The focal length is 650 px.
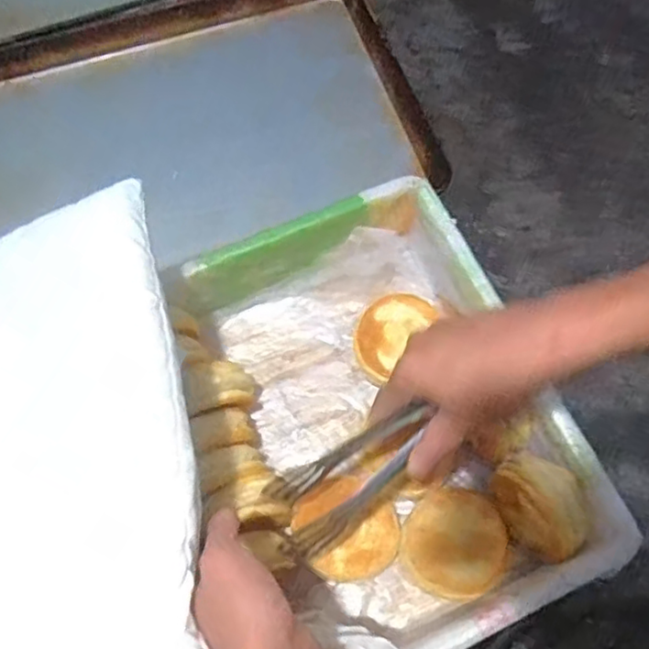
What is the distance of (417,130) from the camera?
0.83 metres

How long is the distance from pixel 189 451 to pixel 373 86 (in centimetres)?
61.0

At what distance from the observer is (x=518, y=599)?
527 mm

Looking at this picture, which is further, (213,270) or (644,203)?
(644,203)

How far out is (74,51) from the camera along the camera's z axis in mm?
899

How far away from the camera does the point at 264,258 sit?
0.67 metres

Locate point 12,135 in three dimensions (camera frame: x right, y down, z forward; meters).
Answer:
(-0.416, -0.252, 0.869)

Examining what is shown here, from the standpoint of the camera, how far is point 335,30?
2.985ft

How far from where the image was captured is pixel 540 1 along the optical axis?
2.10m

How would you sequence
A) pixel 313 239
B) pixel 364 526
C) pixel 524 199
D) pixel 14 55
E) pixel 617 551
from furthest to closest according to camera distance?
pixel 524 199 → pixel 14 55 → pixel 313 239 → pixel 364 526 → pixel 617 551

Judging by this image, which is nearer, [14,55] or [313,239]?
[313,239]

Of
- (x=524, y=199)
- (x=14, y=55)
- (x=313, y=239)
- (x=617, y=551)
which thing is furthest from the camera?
(x=524, y=199)

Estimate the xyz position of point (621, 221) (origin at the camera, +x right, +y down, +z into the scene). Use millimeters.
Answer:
(788, -273, 1727)

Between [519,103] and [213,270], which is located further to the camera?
[519,103]

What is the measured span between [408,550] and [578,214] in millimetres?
1350

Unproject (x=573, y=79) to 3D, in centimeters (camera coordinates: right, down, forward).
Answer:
(72.0, -71.0, 188.5)

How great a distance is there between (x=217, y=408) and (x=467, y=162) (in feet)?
4.57

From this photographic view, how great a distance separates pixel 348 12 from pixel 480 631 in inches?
31.20

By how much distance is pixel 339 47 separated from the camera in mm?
903

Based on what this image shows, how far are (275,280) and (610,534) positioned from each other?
0.41m

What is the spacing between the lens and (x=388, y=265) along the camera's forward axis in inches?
28.65

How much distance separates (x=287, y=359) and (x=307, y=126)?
0.35 meters

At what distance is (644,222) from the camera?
1.76 m
